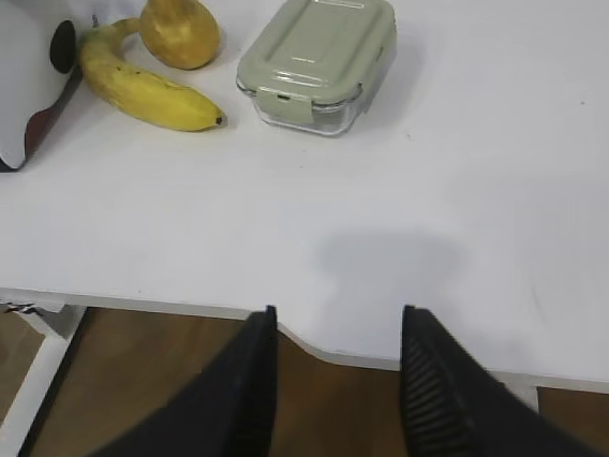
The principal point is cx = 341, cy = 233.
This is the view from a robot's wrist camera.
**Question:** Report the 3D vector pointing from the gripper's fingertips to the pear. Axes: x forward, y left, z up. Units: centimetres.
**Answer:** (35.2, 14.2, 20.9)

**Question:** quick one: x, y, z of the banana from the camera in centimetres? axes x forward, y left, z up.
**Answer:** (44.6, 16.8, 12.5)

